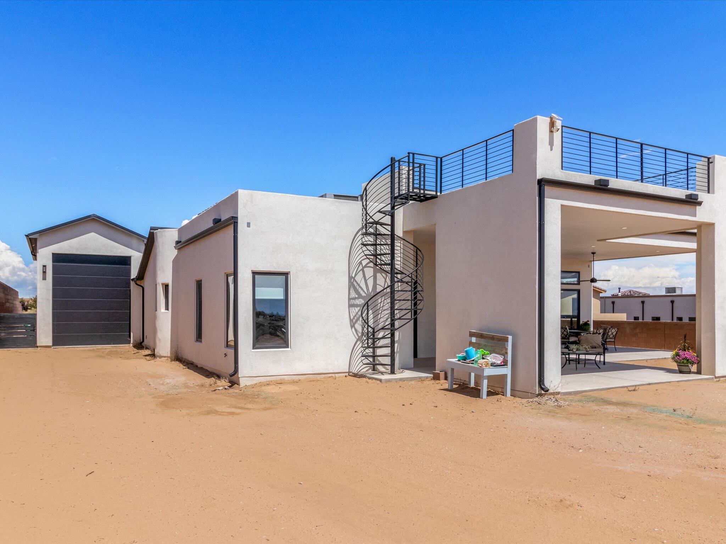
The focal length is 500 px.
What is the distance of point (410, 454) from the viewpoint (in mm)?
5340

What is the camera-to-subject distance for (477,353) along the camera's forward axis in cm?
876

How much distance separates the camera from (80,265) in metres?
20.0

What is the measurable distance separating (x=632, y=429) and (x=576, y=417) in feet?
2.58

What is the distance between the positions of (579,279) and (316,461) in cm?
1569

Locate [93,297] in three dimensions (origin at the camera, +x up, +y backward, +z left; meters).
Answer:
(-1.01, -20.05, 10.76)

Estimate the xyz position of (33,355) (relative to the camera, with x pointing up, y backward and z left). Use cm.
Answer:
(-281, -1689, 1108)

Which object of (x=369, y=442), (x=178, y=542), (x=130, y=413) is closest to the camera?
(x=178, y=542)

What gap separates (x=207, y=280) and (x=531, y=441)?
27.3 ft

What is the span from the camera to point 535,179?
813 centimetres

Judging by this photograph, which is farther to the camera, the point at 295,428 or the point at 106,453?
the point at 295,428

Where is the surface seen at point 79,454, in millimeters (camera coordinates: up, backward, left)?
(-1887, -5195, 2929)

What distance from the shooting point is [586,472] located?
472cm

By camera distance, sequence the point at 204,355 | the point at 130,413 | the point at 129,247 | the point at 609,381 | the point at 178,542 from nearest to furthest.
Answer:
the point at 178,542
the point at 130,413
the point at 609,381
the point at 204,355
the point at 129,247

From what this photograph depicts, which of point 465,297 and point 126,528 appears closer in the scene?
point 126,528

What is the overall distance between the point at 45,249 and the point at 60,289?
1.61 metres

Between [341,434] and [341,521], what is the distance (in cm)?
253

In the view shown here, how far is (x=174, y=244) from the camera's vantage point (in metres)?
15.0

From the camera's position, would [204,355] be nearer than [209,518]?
No

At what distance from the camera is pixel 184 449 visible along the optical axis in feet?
17.7

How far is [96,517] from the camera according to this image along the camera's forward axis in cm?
361

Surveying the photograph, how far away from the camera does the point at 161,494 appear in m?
4.07

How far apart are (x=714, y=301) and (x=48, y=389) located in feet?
44.0
